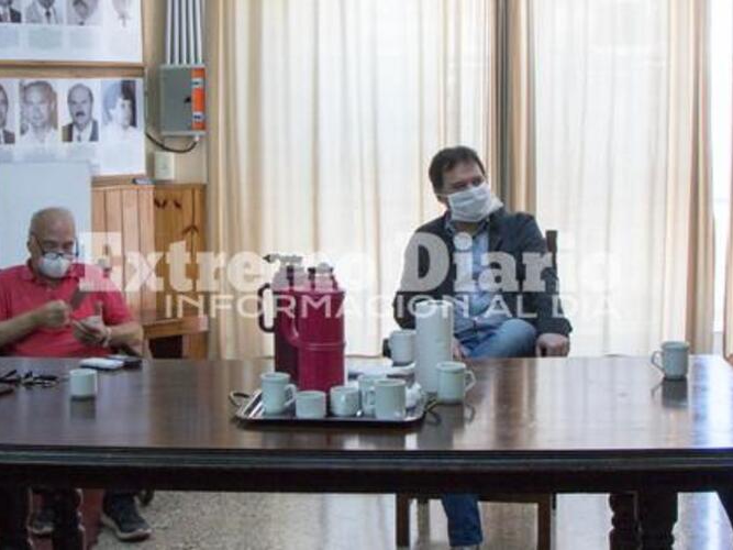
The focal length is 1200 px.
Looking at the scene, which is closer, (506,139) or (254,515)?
(254,515)

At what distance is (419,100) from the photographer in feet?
17.1

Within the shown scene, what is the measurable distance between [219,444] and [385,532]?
5.44ft

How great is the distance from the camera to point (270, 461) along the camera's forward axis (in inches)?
83.8

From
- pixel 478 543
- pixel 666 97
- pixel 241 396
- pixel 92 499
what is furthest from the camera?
pixel 666 97

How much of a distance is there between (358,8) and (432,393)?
9.79 ft

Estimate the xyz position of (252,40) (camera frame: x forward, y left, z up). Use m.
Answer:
(5.22, 0.50, 1.02)

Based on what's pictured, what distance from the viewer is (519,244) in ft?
12.4

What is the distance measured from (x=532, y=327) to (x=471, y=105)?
1741 mm

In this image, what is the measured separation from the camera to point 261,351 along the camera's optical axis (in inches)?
213

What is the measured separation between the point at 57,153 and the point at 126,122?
0.36 metres

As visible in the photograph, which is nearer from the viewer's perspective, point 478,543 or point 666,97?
point 478,543

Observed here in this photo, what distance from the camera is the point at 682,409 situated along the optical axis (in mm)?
2405

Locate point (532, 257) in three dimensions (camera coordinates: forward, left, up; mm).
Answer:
(3763, -520, 53)

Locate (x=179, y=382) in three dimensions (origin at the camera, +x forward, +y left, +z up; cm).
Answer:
(271, 42, -24)

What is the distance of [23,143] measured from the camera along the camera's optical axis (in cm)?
463

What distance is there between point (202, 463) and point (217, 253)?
3.25 meters

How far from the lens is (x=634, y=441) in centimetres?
217

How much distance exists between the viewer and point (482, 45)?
5147 millimetres

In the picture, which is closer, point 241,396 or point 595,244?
point 241,396

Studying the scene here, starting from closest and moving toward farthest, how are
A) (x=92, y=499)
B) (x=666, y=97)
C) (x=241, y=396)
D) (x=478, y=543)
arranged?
(x=241, y=396), (x=478, y=543), (x=92, y=499), (x=666, y=97)

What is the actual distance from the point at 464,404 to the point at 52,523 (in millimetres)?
1392

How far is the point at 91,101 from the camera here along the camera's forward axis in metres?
4.82
